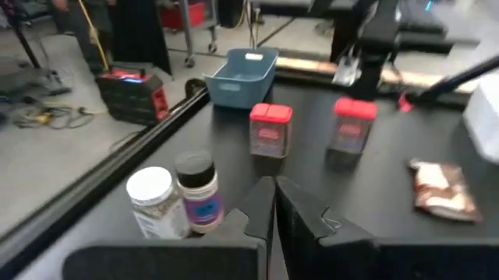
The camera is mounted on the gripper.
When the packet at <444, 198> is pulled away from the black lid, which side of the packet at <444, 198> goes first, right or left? Right
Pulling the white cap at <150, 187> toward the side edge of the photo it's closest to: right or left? Left
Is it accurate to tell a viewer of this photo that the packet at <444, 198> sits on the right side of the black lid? Yes
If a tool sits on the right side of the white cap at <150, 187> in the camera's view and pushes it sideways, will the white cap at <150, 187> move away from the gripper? Yes
